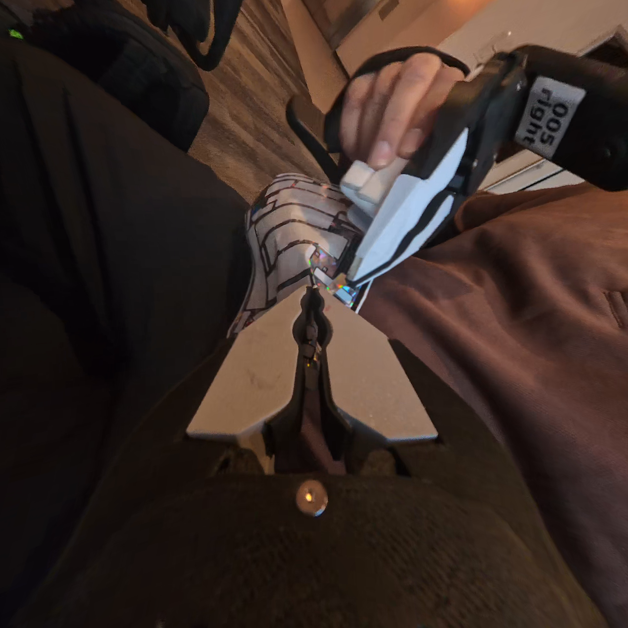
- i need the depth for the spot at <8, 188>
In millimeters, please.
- The camera is 174 millimeters from the spot at <8, 188>.
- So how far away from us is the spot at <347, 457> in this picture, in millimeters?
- About 76 millimeters.
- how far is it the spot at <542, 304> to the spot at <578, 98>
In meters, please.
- 0.122 meters or so.
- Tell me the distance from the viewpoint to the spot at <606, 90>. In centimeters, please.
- Estimated at 13.5 centimeters.
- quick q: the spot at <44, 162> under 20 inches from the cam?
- Yes
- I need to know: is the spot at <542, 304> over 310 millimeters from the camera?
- No
